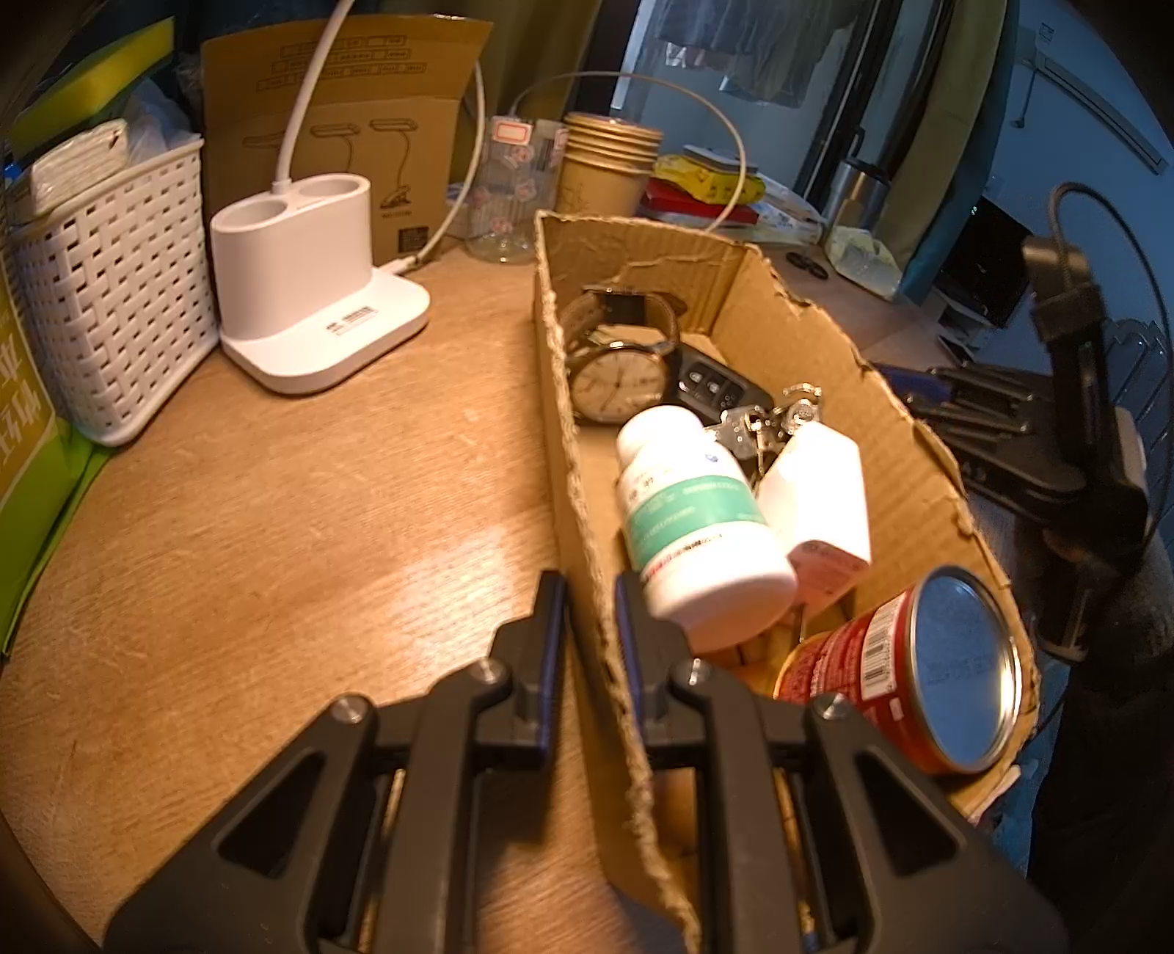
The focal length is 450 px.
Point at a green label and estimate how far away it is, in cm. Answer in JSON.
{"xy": [690, 505], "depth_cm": 11.9}
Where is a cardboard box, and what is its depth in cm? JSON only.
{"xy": [381, 117], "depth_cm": 17.8}
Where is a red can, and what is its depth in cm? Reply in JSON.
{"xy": [927, 664], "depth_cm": 7.1}
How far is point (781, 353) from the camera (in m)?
0.204
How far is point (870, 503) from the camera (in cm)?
14.9
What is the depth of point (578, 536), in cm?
9.6
